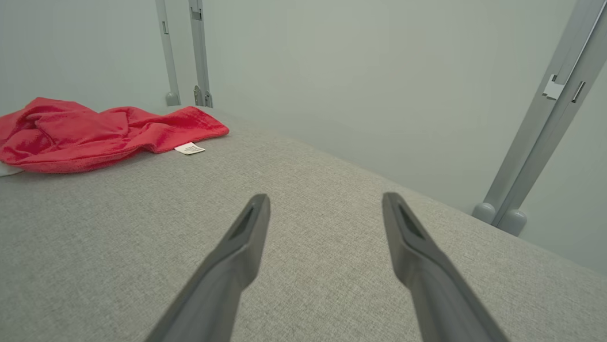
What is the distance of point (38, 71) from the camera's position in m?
0.682

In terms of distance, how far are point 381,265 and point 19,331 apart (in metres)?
0.250

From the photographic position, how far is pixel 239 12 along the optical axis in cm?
79.7

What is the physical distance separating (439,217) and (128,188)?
0.334 metres

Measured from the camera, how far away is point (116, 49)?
31.32 inches

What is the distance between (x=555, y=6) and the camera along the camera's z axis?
397 mm

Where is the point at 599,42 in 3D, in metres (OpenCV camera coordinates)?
(0.436, -0.190, 0.384)

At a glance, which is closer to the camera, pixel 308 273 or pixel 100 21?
pixel 308 273

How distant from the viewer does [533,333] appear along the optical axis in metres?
0.185

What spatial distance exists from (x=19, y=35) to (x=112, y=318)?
0.795m

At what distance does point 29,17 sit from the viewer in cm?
63.5

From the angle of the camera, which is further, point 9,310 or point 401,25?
point 401,25

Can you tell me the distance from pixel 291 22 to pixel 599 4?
0.574 metres

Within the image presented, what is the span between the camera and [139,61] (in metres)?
0.850

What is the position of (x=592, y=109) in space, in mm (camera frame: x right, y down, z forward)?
(457, -98, 415)

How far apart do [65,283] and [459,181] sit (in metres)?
0.626

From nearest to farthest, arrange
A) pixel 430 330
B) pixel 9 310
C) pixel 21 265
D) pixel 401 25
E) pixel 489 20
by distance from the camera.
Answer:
pixel 430 330 → pixel 9 310 → pixel 21 265 → pixel 489 20 → pixel 401 25

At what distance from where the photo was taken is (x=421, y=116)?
0.581 m

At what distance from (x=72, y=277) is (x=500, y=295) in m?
0.327

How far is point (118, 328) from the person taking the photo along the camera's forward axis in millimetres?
175

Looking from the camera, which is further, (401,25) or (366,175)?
(401,25)

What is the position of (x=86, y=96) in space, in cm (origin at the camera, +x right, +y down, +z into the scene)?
(-58.7, -20.2, 77.9)

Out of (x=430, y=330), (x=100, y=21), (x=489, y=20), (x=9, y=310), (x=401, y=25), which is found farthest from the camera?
(x=100, y=21)
